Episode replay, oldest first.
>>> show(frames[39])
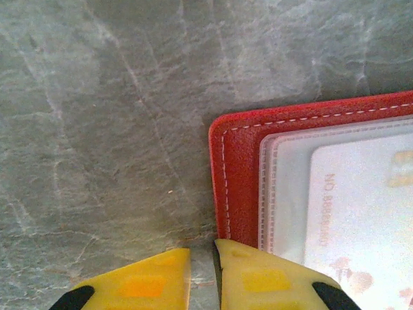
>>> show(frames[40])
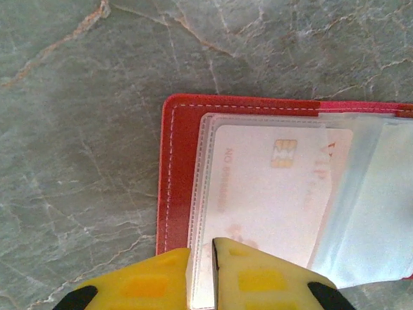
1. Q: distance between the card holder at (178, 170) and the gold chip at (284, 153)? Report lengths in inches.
1.7
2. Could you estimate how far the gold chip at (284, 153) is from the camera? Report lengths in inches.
4.3
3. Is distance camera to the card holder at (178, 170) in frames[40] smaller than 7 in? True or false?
True
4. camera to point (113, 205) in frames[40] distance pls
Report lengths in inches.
4.2
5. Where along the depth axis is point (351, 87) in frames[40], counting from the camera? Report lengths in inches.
4.4
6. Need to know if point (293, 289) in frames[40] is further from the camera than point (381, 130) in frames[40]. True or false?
False
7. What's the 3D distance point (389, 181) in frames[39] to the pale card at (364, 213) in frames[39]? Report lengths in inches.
0.5
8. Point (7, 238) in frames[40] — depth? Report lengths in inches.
4.0
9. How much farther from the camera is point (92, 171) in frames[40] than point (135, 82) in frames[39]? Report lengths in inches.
1.4
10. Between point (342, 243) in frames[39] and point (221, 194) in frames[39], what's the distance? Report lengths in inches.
1.8
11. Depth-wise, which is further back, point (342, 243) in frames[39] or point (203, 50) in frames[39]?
point (342, 243) in frames[39]
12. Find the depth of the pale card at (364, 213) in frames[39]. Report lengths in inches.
3.5
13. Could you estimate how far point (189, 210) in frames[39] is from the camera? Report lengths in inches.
3.4
